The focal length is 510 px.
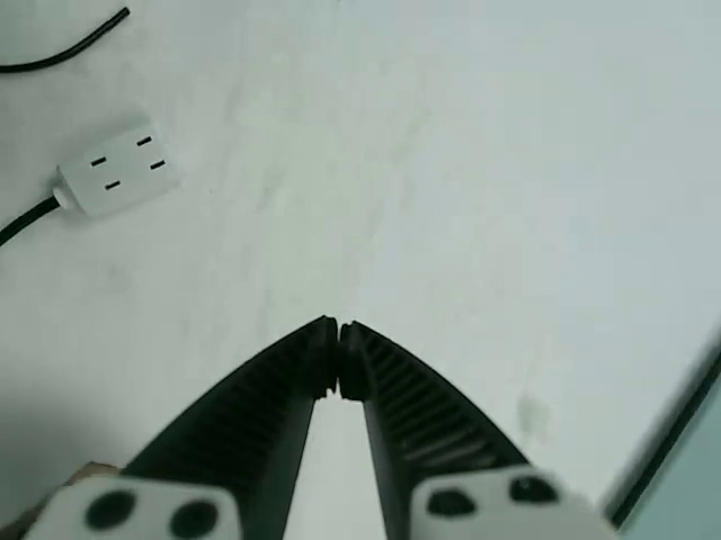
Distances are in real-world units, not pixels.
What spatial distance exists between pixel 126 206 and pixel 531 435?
259mm

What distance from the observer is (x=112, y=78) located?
0.802ft

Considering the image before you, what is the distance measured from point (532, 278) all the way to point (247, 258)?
166 mm

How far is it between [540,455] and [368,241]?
0.17 meters

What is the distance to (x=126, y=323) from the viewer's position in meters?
0.25

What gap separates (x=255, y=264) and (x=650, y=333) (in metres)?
0.25

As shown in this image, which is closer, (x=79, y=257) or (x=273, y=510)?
(x=273, y=510)

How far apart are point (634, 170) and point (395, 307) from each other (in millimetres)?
176

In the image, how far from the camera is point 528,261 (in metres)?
0.30

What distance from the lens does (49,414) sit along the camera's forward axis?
9.48 inches

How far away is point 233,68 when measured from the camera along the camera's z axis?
0.26 metres

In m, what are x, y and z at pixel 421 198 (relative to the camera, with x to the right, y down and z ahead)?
(0.029, -0.040, 0.285)

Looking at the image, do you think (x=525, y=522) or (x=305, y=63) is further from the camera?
(x=305, y=63)

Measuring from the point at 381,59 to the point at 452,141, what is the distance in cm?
5.9

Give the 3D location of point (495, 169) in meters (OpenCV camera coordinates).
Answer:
(0.072, -0.059, 0.296)

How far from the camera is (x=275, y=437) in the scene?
0.09 meters

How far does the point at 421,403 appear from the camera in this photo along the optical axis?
9.7 cm

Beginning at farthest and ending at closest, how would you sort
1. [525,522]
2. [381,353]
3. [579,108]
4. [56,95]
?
[579,108] > [56,95] > [381,353] > [525,522]

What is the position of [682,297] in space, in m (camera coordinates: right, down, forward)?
(0.201, 0.017, 0.329)

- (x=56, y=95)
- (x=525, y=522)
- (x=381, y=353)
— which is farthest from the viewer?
(x=56, y=95)

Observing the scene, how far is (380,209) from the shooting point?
279mm

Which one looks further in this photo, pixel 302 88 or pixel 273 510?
pixel 302 88

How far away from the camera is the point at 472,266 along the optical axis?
0.29 meters
